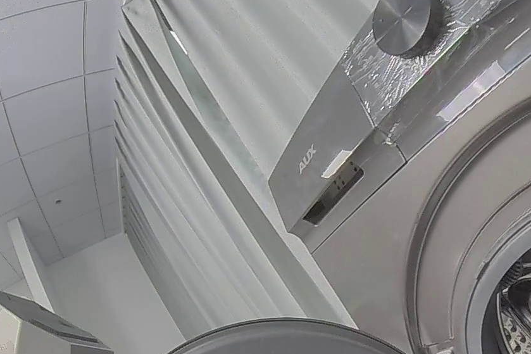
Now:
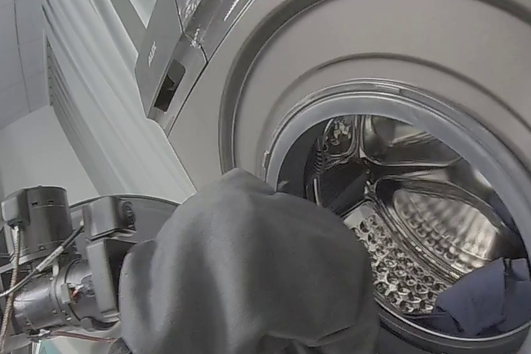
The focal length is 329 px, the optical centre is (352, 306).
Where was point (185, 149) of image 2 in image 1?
[340, 269]
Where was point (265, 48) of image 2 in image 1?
[495, 144]
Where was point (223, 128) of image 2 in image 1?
[413, 238]
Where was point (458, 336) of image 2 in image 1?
out of view
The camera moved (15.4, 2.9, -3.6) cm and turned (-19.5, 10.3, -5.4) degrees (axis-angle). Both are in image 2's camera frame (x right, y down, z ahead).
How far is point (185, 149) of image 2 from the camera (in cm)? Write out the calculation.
In image 1: (340, 269)
Lens distortion: too large to triangulate
Depth by eye ~ 39.5 cm
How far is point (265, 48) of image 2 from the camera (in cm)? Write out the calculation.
In image 1: (495, 144)
Lens distortion: too large to triangulate
Depth by eye ~ 21.9 cm
